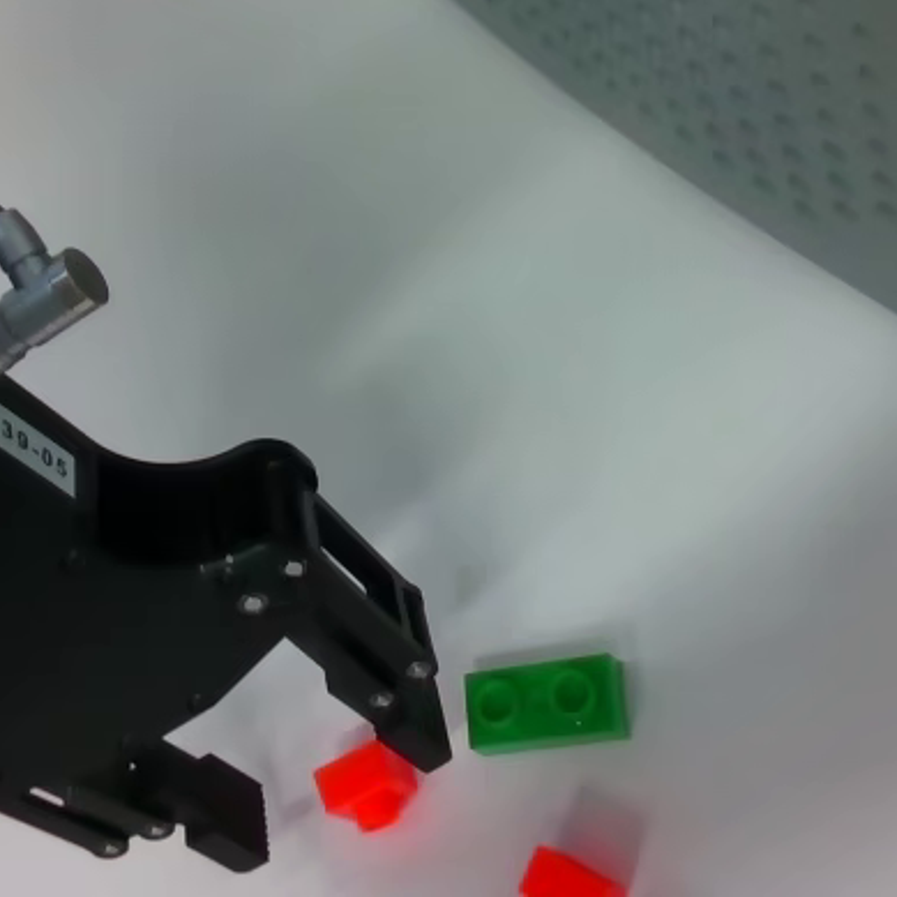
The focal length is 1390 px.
the green block depth: 28.0 cm.
line length the red cube at pixel (367,789) to the green block at pixel (547,702): 4.0 cm.
the green block width, estimated: 1.6 cm.
